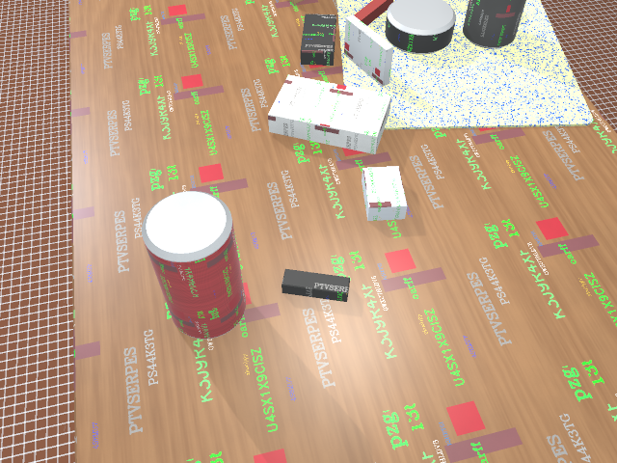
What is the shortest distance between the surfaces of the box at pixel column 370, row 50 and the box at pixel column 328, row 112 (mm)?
41
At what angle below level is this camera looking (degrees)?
52
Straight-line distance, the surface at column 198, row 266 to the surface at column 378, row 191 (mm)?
226
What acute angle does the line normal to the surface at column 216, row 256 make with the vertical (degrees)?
89
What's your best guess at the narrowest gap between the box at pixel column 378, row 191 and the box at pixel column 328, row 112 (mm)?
34
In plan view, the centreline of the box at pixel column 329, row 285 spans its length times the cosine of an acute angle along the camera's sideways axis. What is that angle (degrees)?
10
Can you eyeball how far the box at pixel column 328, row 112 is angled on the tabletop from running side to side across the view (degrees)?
17
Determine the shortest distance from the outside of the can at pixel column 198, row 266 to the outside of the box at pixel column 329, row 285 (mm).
33
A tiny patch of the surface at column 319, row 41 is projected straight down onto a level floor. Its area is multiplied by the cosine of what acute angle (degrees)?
0
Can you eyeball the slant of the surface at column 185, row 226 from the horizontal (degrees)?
0
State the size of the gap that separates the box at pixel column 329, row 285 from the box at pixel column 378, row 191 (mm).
78
